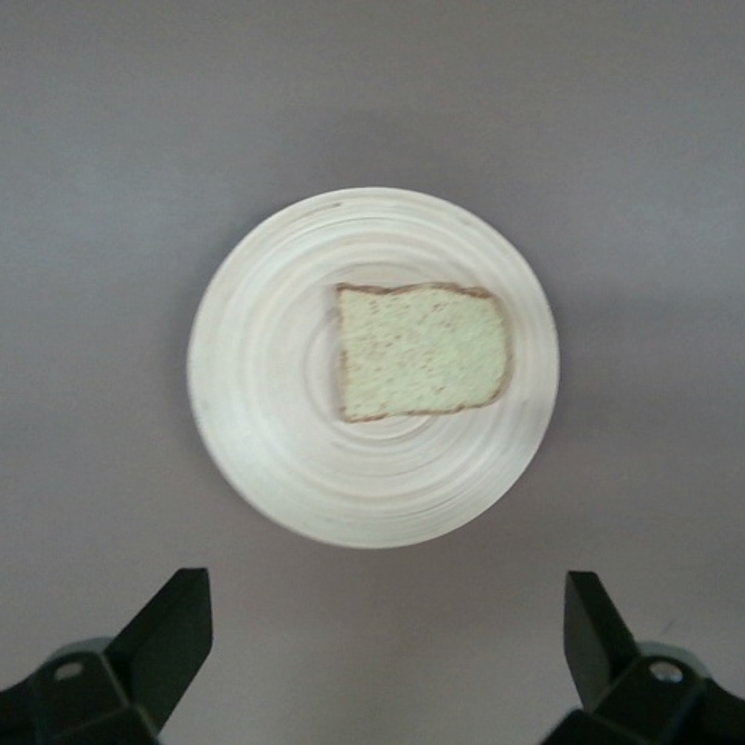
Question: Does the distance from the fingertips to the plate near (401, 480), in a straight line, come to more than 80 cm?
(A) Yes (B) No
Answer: (B)

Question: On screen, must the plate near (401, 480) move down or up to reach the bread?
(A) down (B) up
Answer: (B)

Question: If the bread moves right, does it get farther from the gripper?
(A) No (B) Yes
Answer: (B)

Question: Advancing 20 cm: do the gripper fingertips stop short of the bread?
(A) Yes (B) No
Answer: (A)

